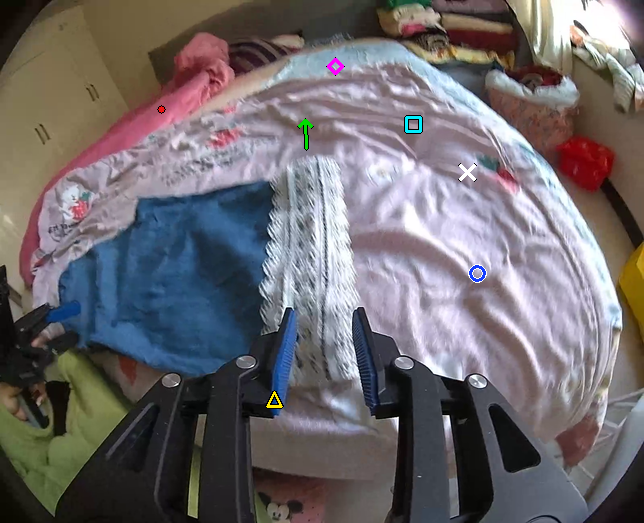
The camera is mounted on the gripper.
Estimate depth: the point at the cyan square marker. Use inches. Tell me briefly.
Estimated at 10.9in.
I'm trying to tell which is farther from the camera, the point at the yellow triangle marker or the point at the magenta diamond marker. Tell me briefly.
I think the point at the magenta diamond marker.
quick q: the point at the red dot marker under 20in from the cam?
No.
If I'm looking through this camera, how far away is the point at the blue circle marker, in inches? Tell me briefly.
Looks like 6.7in.
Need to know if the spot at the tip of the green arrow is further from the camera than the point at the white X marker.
Yes.
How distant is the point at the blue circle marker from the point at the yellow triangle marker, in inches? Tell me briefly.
Roughly 7.0in in a straight line.
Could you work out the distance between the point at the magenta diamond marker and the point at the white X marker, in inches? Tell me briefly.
Looks like 30.8in.
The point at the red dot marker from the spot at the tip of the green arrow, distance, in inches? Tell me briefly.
Straight line: 31.7in.
